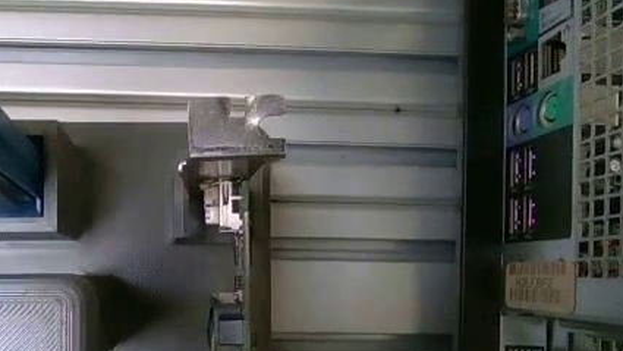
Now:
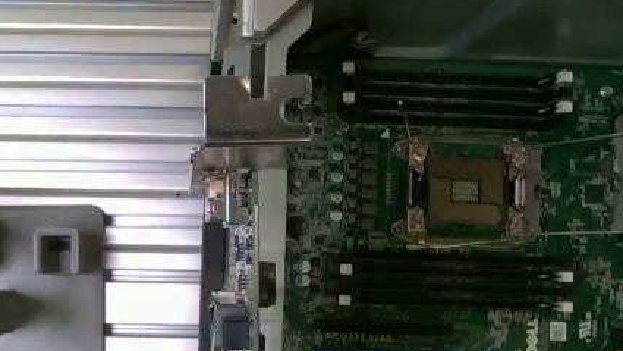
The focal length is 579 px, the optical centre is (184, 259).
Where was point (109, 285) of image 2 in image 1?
[278, 267]
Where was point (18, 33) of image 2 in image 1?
out of view
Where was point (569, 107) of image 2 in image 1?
out of view
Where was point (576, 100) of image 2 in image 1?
out of view
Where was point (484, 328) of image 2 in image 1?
out of view
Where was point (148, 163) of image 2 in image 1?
[346, 56]
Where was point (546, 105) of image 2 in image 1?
out of view
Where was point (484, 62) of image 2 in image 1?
out of view
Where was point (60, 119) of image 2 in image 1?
out of view
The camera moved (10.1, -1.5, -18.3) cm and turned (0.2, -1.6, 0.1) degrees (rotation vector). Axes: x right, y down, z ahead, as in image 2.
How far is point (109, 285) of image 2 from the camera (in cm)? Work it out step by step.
Same point in image 1: (278, 267)
Lens distortion: small
With the camera's turn undone = (278, 267) rotated by (-0.2, 1.6, -0.1) degrees = (295, 269)
Disparity in x = 295 − 109 = 186 px
Pixels from centre = 295 − 184 = 111 px
Depth = (focal length × move right − pixels from centre × move ahead) / disparity = (579 × 10.1 − 111 × (-18.3)) / 186 = (5847.9 − (-2031.3)) / 186 = 7879.2 / 186 = 42.4 cm
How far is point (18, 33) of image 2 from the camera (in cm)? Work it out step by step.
Same point in image 1: out of view, so can't triangulate
Depth by eye ≈ 42.6 cm
